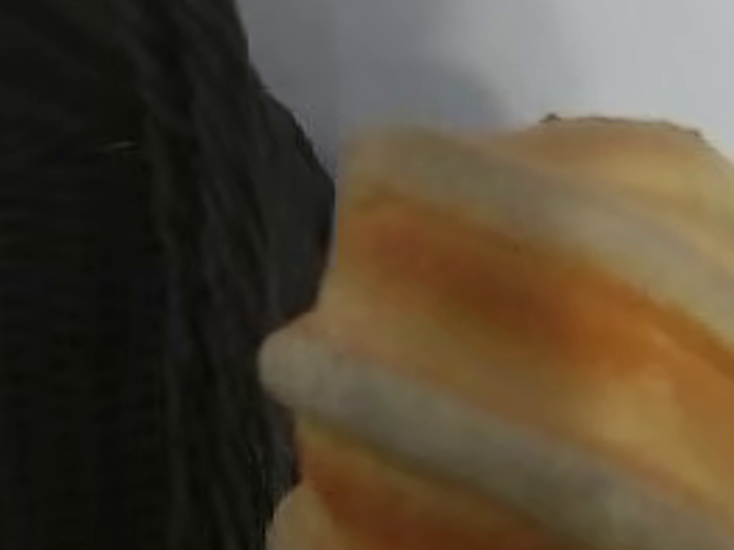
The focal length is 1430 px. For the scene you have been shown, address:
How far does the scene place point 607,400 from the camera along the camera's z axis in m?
0.12

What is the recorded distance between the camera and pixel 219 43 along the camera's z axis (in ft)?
0.85

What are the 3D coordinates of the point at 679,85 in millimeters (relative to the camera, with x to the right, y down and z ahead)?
(76, -47, 349)

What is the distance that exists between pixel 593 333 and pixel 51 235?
0.905ft

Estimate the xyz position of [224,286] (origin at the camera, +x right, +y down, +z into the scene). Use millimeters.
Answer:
(-25, 2, 257)

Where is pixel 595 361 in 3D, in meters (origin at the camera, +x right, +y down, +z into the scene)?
(0.020, 0.008, 0.124)

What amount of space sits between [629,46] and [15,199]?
162 mm

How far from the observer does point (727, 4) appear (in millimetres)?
346

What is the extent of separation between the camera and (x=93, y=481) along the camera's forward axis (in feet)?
1.21

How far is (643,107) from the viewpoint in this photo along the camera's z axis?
1.152 feet

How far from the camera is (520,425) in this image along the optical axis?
0.12 metres

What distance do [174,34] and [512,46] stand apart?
0.415 feet

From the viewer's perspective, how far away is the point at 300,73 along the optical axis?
379 mm

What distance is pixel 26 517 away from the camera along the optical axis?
0.37 m

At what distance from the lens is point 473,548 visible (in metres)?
0.12
